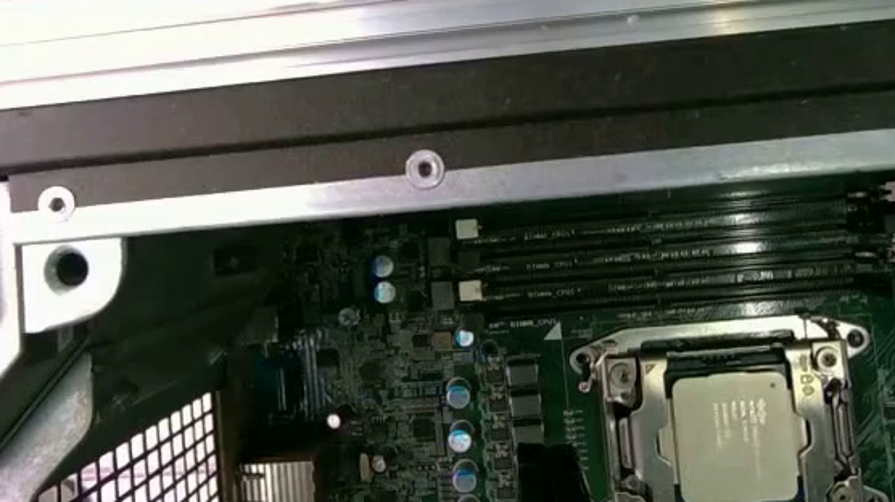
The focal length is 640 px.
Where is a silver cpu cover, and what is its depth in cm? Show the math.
Position in the image: (730, 422)
Edges: (606, 444), (851, 423)
Span in pixels = sqrt((851 - 606)^2 + (444 - 423)^2) = 246 px
Actual span: about 8.3 cm
Depth = focal length * actual span / span in pixels = 640 * 8.3 / 246 = 21.6 cm
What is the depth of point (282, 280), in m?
0.233
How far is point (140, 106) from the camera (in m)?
0.084
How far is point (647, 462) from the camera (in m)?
0.215
